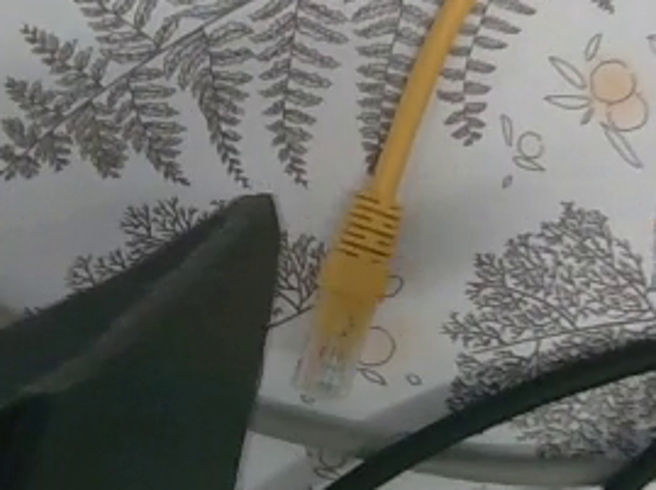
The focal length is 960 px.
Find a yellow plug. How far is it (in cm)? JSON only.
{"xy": [354, 279], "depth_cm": 20.0}
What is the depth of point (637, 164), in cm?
22.4
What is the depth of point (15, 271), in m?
0.204
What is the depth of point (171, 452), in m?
0.101
